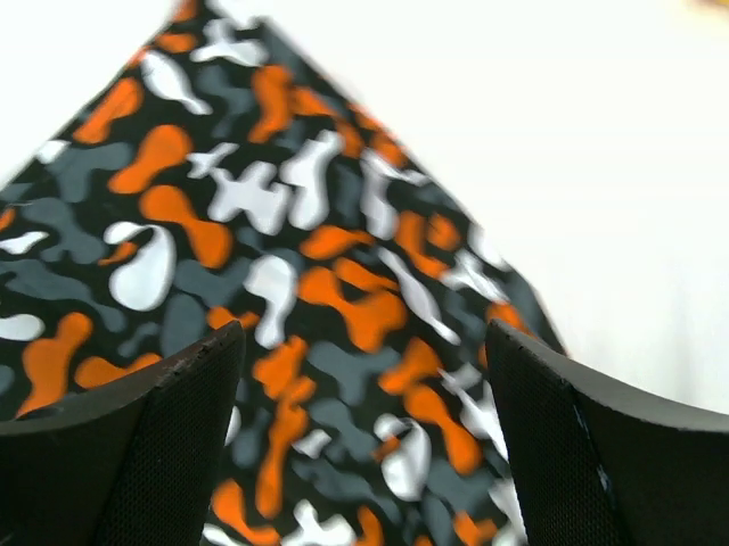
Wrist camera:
> Find the distance between pixel (412, 50) and the camera. Roughly is fine.
About 30cm.
> For this image, determine the depth of pixel (335, 25). Roughly is fine.
About 28cm.
> Distance of pixel (485, 187) from the lens? Roughly is fine.
About 31cm.
> Is pixel (360, 282) at a shallower depth than pixel (587, 149)? True or false?
True.
> Guess how far pixel (193, 220) is from the lens. Roughly is fine.
About 27cm.
> Report the point-to-point distance between pixel (193, 220) and pixel (411, 94). Roughly is fine.
About 16cm.
> What's the straight distance from pixel (587, 149) over to pixel (335, 25)? Roughly is fine.
About 20cm.
